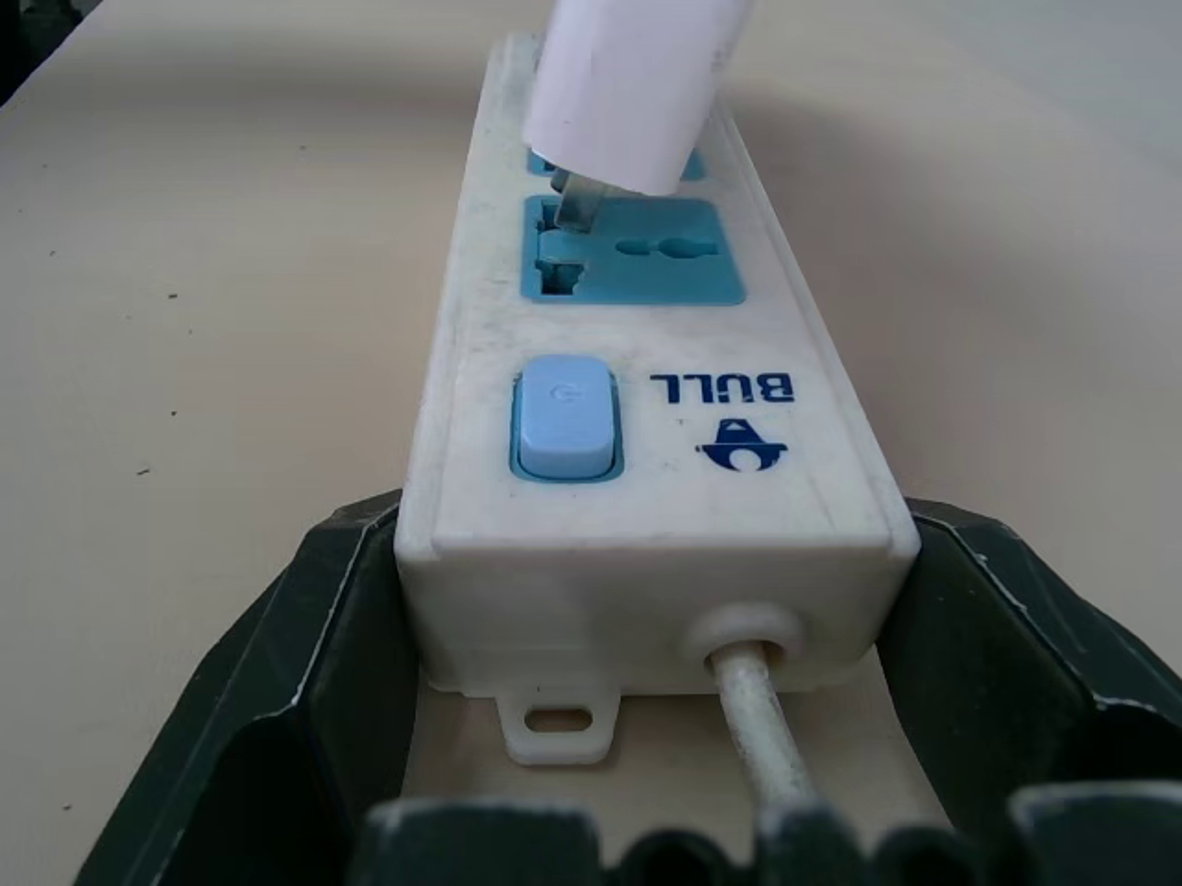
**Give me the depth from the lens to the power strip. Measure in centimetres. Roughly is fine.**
around 8 centimetres

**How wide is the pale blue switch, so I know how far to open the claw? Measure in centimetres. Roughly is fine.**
around 1 centimetre

